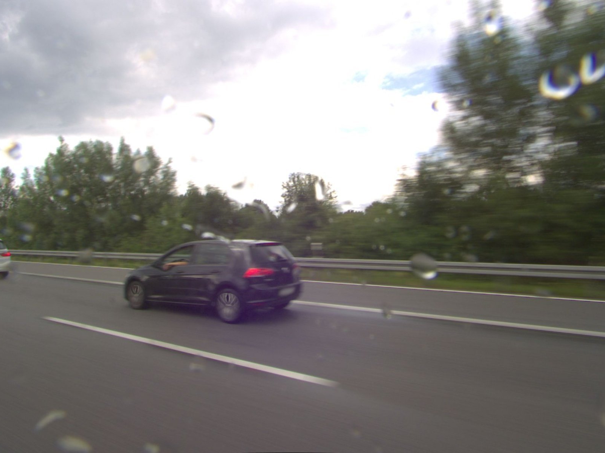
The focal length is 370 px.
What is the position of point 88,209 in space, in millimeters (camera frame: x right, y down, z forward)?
(-15202, -1170, 25786)

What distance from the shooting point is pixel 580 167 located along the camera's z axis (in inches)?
437

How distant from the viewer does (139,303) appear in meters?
8.45

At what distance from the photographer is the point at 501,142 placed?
12.5 m

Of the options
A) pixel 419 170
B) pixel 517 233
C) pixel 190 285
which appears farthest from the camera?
pixel 419 170

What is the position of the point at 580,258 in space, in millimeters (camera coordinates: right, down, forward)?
(8109, 894, 11178)

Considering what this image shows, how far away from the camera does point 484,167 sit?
12444mm

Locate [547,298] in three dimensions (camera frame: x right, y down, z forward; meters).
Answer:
(5.93, 1.69, 9.24)

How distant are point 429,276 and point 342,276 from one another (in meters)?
3.40

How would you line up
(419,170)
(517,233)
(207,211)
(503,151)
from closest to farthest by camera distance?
(517,233)
(503,151)
(419,170)
(207,211)

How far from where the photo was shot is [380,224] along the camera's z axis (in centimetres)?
1661

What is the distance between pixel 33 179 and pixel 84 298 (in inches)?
1211

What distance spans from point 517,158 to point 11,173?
51.7m

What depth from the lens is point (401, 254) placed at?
47.0 ft

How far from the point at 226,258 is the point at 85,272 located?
12.5 metres

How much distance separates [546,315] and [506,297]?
88.6 inches

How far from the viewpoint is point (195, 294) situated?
6842 millimetres

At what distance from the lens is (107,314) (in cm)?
724

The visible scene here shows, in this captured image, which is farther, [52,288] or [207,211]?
[207,211]

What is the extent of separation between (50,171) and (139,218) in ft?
29.3

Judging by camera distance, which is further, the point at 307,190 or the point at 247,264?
the point at 307,190

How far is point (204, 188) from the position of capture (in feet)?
70.3

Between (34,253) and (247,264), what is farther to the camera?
(34,253)
